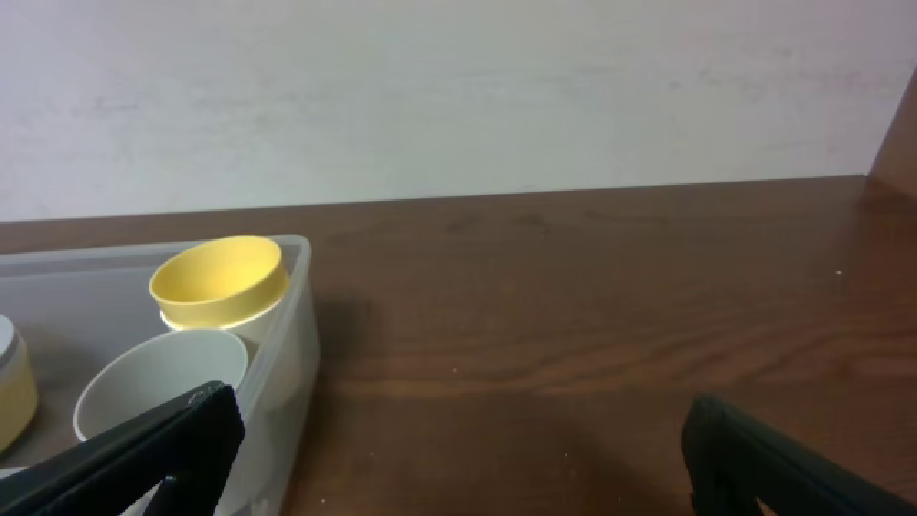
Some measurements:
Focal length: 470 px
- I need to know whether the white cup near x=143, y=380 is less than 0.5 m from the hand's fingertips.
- yes
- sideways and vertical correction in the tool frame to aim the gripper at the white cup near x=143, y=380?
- left: 0.166 m and down: 0.091 m
